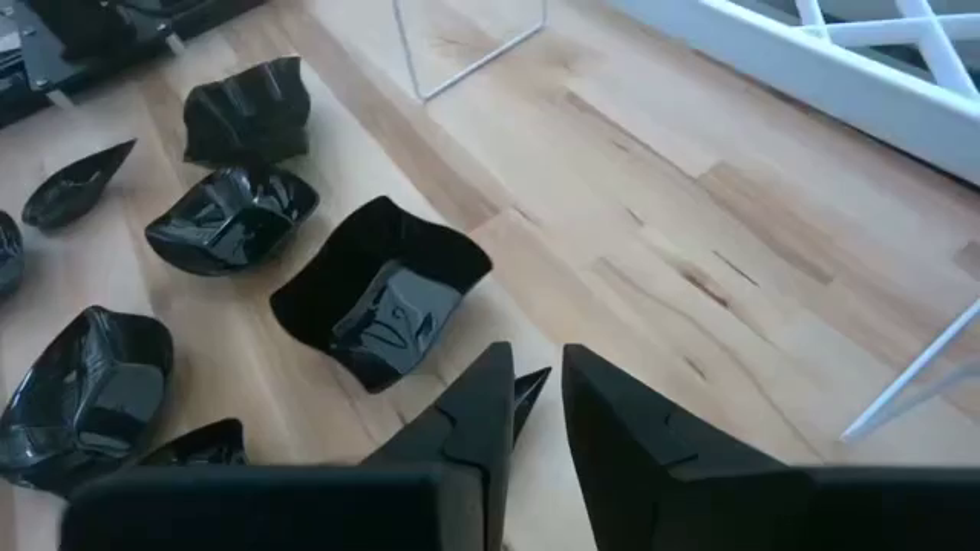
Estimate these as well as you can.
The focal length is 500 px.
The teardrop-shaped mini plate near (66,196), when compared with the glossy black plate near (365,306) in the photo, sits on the left.
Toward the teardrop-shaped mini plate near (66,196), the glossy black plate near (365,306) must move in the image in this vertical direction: up.
